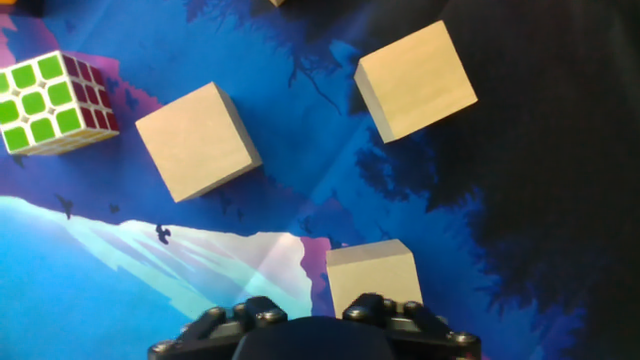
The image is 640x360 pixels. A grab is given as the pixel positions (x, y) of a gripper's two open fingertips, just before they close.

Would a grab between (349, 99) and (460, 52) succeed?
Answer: Yes

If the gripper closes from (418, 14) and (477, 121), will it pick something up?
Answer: Yes

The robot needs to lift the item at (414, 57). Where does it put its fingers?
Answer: [[386, 38], [436, 134]]

